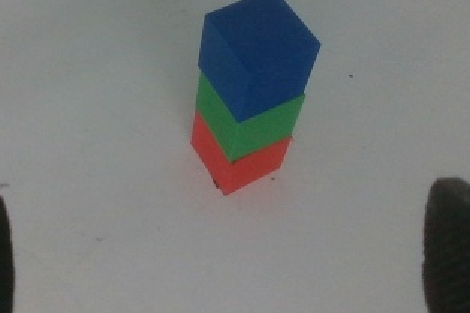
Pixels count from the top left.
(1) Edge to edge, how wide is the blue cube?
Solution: 0.070 m
